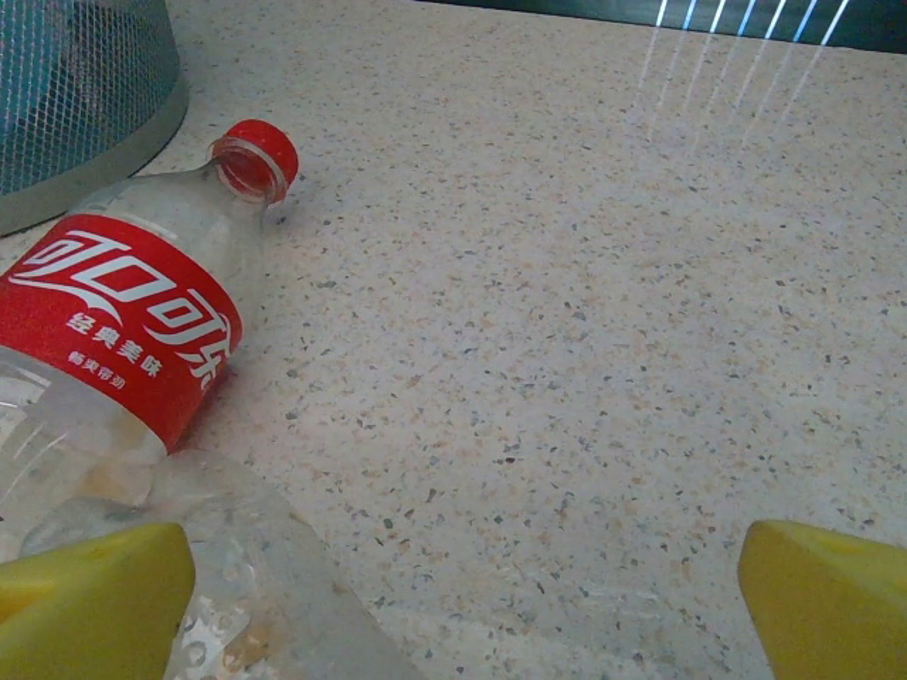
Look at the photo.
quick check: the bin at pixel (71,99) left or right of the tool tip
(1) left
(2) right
1
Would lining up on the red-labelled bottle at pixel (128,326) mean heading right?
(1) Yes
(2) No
2
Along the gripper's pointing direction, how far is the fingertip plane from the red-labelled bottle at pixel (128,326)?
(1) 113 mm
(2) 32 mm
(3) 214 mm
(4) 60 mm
4
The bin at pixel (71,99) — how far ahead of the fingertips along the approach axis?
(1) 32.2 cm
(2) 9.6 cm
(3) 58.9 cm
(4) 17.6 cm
4
